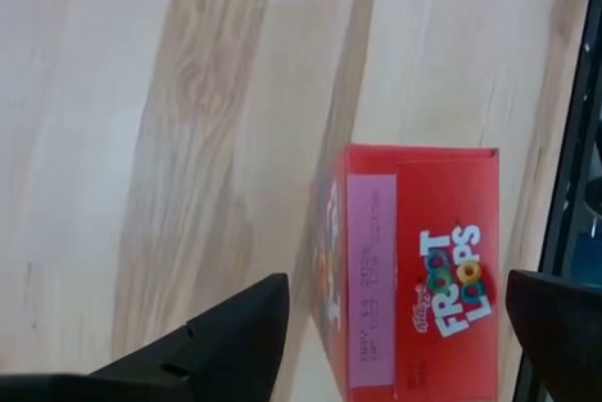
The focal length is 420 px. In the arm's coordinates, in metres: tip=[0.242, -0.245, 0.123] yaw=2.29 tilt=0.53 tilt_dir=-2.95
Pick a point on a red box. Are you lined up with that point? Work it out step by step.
Red box: pixel (404, 239)
Going straight down, the gripper lands at: (397, 292)
Error right in the picture: about 0.000 m
Error up in the picture: about 0.014 m
Picture right, in the arm's axes = (cos(yaw), sin(yaw)) = (cos(2.29), sin(2.29)) = (-0.659, 0.752)
Picture up, in the arm's axes = (-sin(yaw), cos(yaw)) = (-0.752, -0.659)
Move = error right * picture right + error up * picture up = 0.000 * (-0.659, 0.752) + 0.014 * (-0.752, -0.659) = (-0.011, -0.009) m
New position = tip + move = (0.242, -0.245) + (-0.011, -0.009) = (0.231, -0.254) m
Length of the move = sqrt((-0.011)^2 + (-0.009)^2) = 0.014 m
Lined up (within 0.02 m)? 0.014 < 0.02, so yes
